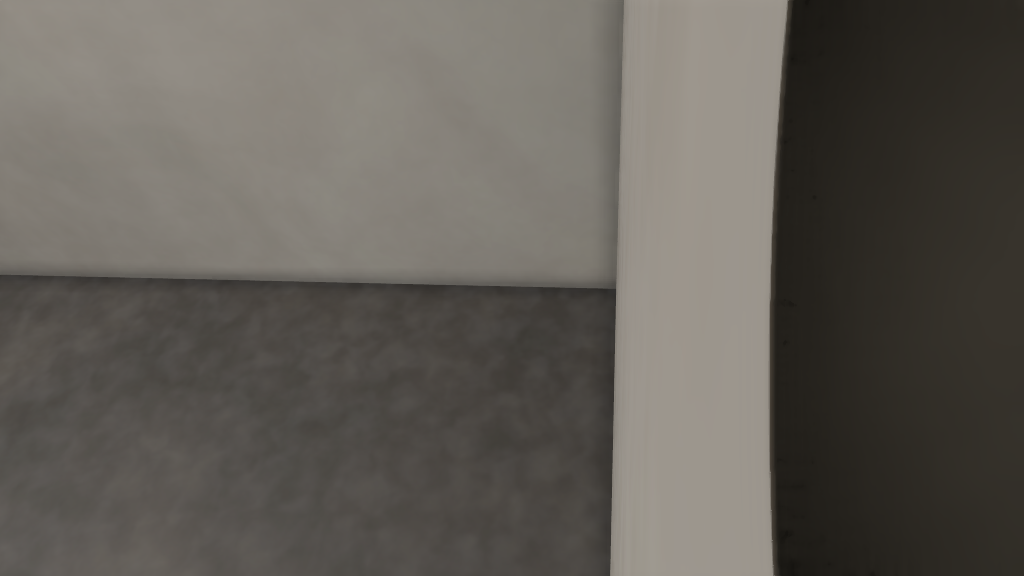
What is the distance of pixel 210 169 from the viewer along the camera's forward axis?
117.3 cm

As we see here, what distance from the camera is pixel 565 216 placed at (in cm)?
117.3

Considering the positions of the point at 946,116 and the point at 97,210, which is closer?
the point at 946,116

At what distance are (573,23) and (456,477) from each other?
2.105ft

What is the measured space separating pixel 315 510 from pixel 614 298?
58.0 cm

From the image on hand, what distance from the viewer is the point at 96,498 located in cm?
113.1

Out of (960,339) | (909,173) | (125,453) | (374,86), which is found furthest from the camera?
(125,453)

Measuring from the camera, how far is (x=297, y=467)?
3.721ft

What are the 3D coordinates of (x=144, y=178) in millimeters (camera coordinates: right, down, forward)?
(-583, -174, 1203)

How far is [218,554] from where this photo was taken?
3.475 ft

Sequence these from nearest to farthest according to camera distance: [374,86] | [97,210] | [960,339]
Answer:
[960,339], [374,86], [97,210]

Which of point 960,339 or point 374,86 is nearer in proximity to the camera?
point 960,339

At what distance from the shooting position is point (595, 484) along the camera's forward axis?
1.075 m

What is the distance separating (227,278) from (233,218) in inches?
6.84

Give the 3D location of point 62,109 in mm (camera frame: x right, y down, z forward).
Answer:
(-657, -261, 1108)

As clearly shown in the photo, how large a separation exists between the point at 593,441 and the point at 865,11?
99.3 centimetres

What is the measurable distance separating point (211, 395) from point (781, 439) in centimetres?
115.1

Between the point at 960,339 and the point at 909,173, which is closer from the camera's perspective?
the point at 960,339

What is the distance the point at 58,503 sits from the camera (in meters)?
1.132

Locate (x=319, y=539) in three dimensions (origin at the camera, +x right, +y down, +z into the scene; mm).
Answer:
(-269, 352, 1060)

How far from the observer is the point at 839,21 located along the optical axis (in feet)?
0.617

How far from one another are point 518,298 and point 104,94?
27.40 inches

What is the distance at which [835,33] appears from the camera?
7.53 inches
